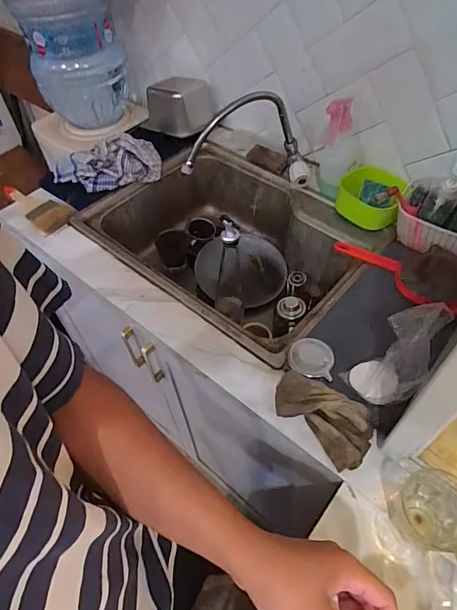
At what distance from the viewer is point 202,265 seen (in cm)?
108.1

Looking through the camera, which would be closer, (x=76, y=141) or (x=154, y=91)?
(x=154, y=91)

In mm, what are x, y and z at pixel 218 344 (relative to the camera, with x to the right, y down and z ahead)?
(-18, 68, 697)

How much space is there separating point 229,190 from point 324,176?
25.8 cm

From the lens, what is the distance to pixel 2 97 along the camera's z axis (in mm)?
1849

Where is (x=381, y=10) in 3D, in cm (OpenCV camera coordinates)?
(25.1, -48.4, 67.1)

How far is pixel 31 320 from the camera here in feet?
1.018

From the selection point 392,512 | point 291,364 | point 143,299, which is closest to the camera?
point 392,512

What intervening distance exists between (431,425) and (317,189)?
0.641 m

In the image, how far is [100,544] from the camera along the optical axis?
309mm

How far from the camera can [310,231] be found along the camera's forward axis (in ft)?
2.967

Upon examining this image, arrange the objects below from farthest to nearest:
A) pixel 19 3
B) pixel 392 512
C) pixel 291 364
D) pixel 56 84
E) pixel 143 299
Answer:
pixel 56 84
pixel 19 3
pixel 143 299
pixel 291 364
pixel 392 512

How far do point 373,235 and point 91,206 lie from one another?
0.628 meters

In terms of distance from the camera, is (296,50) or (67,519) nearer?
(67,519)

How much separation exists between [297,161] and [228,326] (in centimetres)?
44.1

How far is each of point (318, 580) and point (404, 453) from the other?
25.9cm

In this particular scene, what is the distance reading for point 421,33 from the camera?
672mm

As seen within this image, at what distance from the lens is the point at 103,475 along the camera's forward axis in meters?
0.346

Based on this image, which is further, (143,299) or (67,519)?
(143,299)

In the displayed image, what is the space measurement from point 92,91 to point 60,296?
0.914 metres

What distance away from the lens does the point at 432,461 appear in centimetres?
50.2

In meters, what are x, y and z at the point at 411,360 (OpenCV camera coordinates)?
(0.252, 0.076, 0.564)

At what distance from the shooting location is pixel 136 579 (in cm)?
35.3
